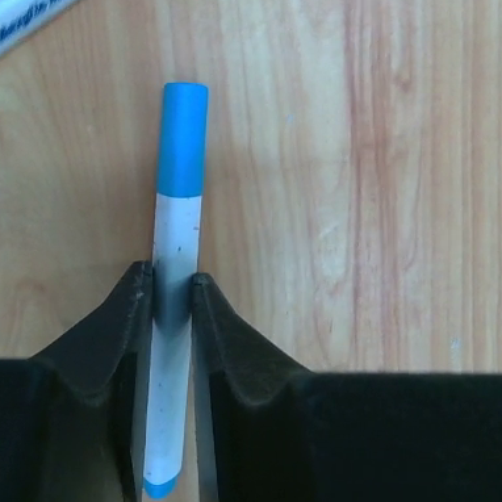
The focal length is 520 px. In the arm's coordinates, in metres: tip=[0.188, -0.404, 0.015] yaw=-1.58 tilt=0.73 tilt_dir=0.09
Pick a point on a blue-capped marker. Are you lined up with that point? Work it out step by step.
Blue-capped marker: at (180, 183)
Spot straight below the gripper: (172, 277)
Error right in the image ≈ 0.003 m
Error up in the image ≈ 0.028 m
Image right, in the arm's axes = (cos(yaw), sin(yaw)) = (cos(-1.58), sin(-1.58)) = (-0.009, -1.000)
Image up, in the arm's axes = (-sin(yaw), cos(yaw)) = (1.000, -0.009)
Move = error right × image right + error up × image up = 0.003 × (-0.009, -1.000) + 0.028 × (1.000, -0.009) = (0.028, -0.003) m
Target = tip + move = (0.188, -0.404) + (0.028, -0.003) = (0.216, -0.407) m
Length of the move = √(0.028² + (-0.003)²) = 0.028 m
Lined up (within 0.02 m)? 0.028 ≥ 0.02, so no
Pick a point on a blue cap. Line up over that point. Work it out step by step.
Blue cap: at (183, 111)
Spot straight below the gripper: (172, 277)
Error right in the image ≈ 0.004 m
Error up in the image ≈ 0.047 m
Image right, in the arm's axes = (cos(yaw), sin(yaw)) = (cos(-1.58), sin(-1.58)) = (-0.009, -1.000)
Image up, in the arm's axes = (-sin(yaw), cos(yaw)) = (1.000, -0.009)
Move = error right × image right + error up × image up = 0.004 × (-0.009, -1.000) + 0.047 × (1.000, -0.009) = (0.047, -0.004) m
Target = tip + move = (0.188, -0.404) + (0.047, -0.004) = (0.235, -0.408) m
Length of the move = √(0.047² + (-0.004)²) = 0.047 m
Lined up before moving (within 0.02 m)? 0.047 ≥ 0.02, so no
